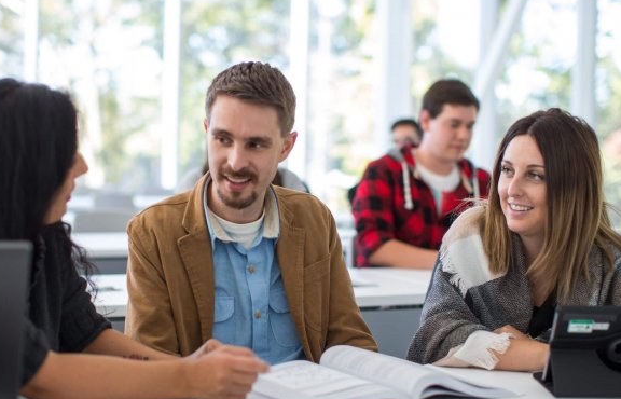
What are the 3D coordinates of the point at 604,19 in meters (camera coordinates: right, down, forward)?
(2.20, -1.34, 7.10)

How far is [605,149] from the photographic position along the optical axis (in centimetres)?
699

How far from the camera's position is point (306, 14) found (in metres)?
8.07

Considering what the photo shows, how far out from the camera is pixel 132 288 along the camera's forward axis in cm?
222

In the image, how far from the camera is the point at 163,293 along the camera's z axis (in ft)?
7.30

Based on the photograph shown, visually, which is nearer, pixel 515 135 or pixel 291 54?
pixel 515 135

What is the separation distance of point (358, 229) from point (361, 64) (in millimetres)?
4381

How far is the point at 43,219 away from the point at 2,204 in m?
0.09

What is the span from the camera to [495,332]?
218cm

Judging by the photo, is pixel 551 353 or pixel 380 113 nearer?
pixel 551 353

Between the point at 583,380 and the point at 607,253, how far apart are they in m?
0.59

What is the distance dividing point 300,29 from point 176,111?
1.30m

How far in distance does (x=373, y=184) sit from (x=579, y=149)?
181 cm

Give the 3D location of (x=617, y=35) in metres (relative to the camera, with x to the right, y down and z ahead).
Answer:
(2.27, -1.22, 7.02)

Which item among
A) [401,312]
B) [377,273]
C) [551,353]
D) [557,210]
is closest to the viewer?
[551,353]

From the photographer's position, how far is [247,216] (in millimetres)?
2318

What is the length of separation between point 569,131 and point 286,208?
28.4 inches

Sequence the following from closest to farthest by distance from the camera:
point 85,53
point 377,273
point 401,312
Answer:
1. point 401,312
2. point 377,273
3. point 85,53

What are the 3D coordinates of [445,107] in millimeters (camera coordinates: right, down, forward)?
(615, -419, 4297)

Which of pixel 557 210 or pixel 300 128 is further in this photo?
pixel 300 128

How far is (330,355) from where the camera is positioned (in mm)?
1916

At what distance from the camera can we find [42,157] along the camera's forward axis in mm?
1502

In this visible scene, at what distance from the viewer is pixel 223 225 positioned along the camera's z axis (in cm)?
229
